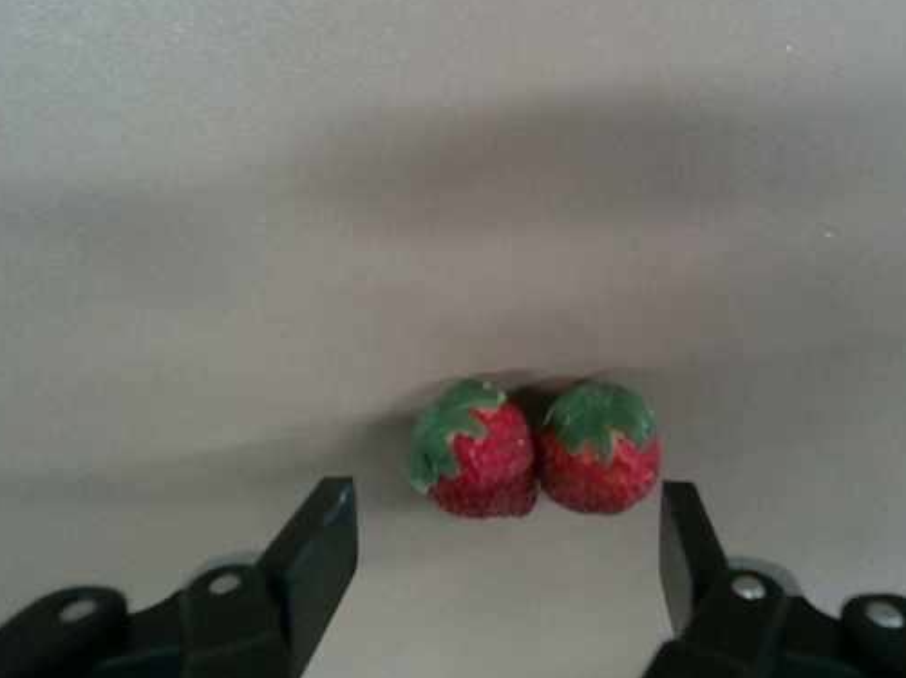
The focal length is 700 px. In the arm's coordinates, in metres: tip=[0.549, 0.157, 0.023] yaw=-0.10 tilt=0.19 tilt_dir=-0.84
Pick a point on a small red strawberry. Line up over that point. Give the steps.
Small red strawberry: pixel (597, 445)
Going straight down, the gripper lands at: (512, 502)
Error right in the picture ≈ 0.021 m
Error up in the picture ≈ 0.014 m
Picture right, in the arm's axes = (cos(yaw), sin(yaw)) = (cos(-0.10), sin(-0.10)) = (0.995, -0.100)
Picture up, in the arm's axes = (-sin(yaw), cos(yaw)) = (0.100, 0.995)
Move = error right × picture right + error up × picture up = 0.021 × (0.995, -0.100) + 0.014 × (0.100, 0.995) = (0.022, 0.012) m
New position = tip + move = (0.549, 0.157) + (0.022, 0.012) = (0.571, 0.169) m
Length of the move = √(0.022² + 0.012²) = 0.025 m
Already lined up (within 0.02 m)? 0.025 ≥ 0.02, so no
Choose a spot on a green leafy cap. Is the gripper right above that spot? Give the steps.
Green leafy cap: pixel (597, 409)
Going straight down, the gripper lands at: (512, 502)
Error right in the picture ≈ 0.022 m
Error up in the picture ≈ 0.020 m
Picture right, in the arm's axes = (cos(yaw), sin(yaw)) = (cos(-0.10), sin(-0.10)) = (0.995, -0.100)
Picture up, in the arm's axes = (-sin(yaw), cos(yaw)) = (0.100, 0.995)
Move = error right × picture right + error up × picture up = 0.022 × (0.995, -0.100) + 0.020 × (0.100, 0.995) = (0.024, 0.018) m
New position = tip + move = (0.549, 0.157) + (0.024, 0.018) = (0.573, 0.175) m
Length of the move = √(0.024² + 0.018²) = 0.030 m
Lined up (within 0.02 m)? 0.030 ≥ 0.02, so no
